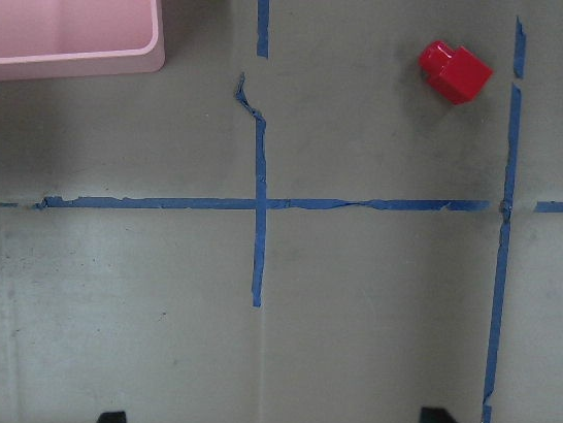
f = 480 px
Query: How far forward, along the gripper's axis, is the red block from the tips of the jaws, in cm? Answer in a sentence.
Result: Only counting the approach direction, the red block is forward of the fingertip plane by 27.2cm.
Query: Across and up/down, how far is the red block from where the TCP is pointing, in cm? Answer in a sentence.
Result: Relative to where the gripper currently aims, the red block lies 17.6cm right and 18.2cm up.
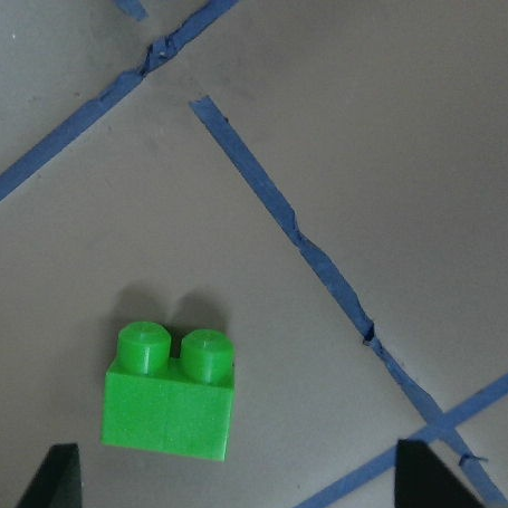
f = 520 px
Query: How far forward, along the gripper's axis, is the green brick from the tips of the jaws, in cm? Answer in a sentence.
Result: Only counting the approach direction, the green brick is forward of the fingertip plane by 8.6cm.
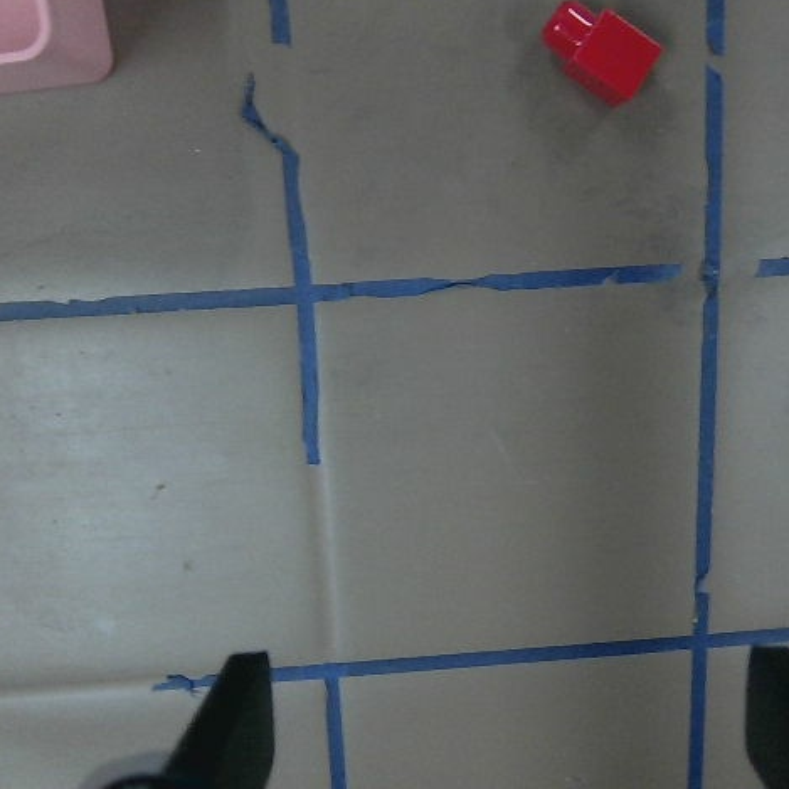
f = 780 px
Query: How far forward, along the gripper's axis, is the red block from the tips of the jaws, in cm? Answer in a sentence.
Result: Only counting the approach direction, the red block is forward of the fingertip plane by 26.2cm.
